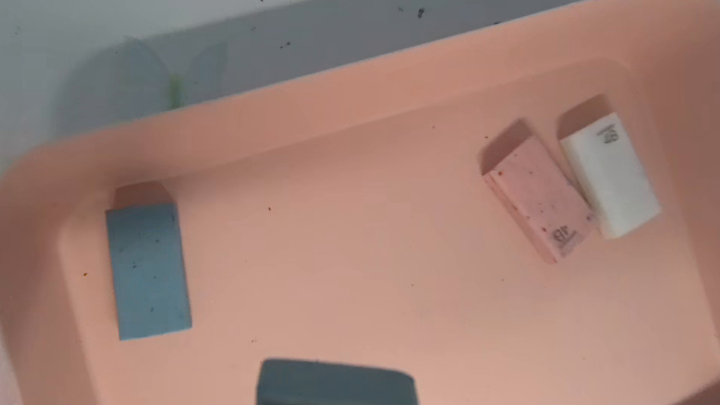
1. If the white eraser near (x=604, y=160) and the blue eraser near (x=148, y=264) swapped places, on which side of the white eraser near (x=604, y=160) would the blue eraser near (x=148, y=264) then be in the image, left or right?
Right.
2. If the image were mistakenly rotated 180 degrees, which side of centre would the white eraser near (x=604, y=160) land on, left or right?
Left.
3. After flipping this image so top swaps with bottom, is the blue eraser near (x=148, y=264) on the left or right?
Left.
